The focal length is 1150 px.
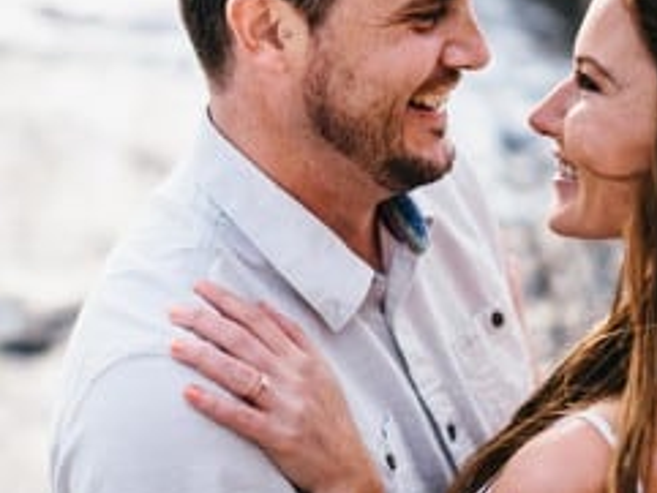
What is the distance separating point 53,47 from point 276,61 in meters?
7.44

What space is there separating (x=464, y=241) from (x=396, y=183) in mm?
392

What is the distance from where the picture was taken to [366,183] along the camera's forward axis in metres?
2.47

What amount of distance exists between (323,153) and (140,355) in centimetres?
66

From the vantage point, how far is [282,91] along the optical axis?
237cm

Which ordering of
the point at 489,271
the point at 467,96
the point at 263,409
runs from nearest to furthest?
the point at 263,409 < the point at 489,271 < the point at 467,96

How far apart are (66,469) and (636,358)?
1008 millimetres

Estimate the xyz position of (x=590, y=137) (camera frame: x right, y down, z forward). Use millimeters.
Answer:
(473, -199, 2107)

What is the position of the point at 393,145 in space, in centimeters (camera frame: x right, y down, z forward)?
(14, -21, 242)

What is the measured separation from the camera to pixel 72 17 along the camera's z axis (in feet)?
32.6

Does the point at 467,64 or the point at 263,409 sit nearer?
the point at 263,409

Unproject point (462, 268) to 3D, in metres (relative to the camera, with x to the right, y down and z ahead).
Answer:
(0.32, 0.05, 2.77)

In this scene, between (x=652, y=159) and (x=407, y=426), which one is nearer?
(x=652, y=159)

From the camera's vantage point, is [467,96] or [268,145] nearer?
[268,145]

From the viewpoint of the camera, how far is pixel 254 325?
2075 millimetres

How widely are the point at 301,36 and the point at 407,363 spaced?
721 millimetres

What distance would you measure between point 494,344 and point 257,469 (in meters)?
0.97

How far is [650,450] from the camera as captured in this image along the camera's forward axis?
1880 millimetres

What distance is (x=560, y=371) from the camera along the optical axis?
7.61ft

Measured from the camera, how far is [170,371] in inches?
76.9

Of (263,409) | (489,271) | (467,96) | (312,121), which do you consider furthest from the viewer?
(467,96)

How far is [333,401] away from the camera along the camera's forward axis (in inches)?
81.8

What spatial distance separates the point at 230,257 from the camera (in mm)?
2216
